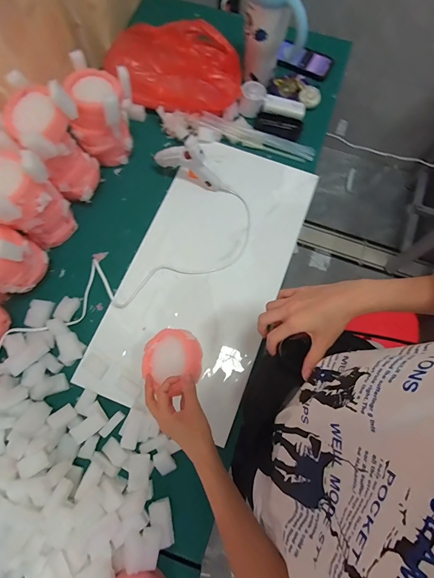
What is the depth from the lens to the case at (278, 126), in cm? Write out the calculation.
Edge pixels: (255, 118), (301, 133)
Physical span parallel to the image plane ≈ 11.3 cm
Span in pixels = √((301 − 255)² + (133 − 118)²) = 48 px
Focal length ≈ 310 px
Depth = focal length × physical span / span in pixels = 310 × 11.3 / 48 = 73.0 cm
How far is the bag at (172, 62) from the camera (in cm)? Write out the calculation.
Edge pixels: (103, 67), (240, 67)
Physical span parallel to the image plane ≈ 30.6 cm
Span in pixels = 240 − 103 = 137 px
Depth = focal length × physical span / span in pixels = 310 × 30.6 / 137 = 69.2 cm
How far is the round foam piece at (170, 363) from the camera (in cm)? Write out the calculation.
Edge pixels: (172, 328), (172, 397)
Physical span parallel to the image plane ≈ 10.5 cm
Span in pixels = 397 − 328 = 69 px
Depth = focal length × physical span / span in pixels = 310 × 10.5 / 69 = 47.2 cm
